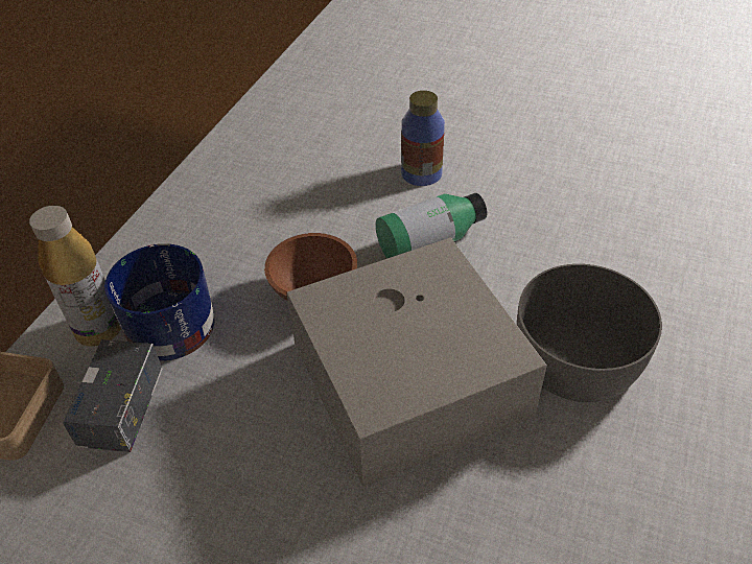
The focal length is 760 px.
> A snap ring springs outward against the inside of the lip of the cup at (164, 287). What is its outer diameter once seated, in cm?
8.2
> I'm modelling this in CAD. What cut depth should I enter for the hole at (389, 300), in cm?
0.5
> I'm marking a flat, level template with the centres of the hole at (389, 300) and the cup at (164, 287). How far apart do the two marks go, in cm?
21.3
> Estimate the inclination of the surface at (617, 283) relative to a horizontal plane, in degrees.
89
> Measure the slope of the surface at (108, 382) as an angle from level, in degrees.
0
